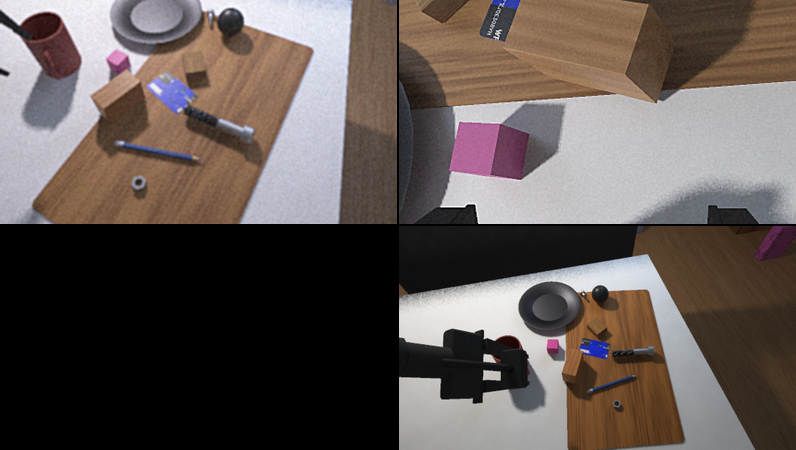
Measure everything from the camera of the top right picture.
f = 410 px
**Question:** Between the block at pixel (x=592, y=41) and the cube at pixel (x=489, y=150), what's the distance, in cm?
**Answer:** The segment joining the block at pixel (x=592, y=41) and the cube at pixel (x=489, y=150) has a length of 9.2 cm.

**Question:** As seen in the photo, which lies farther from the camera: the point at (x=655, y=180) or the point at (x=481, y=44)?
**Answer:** From the camera's viewpoint, the farther of the point at (x=655, y=180) and the point at (x=481, y=44) is the point at (x=481, y=44).

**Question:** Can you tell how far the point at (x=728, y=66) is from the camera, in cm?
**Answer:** The point at (x=728, y=66) lies at roughly 23.0 cm from the camera.

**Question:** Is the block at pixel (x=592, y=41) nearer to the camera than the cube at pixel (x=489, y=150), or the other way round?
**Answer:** Between the cube at pixel (x=489, y=150) and the block at pixel (x=592, y=41), the lens is nearest to the block.

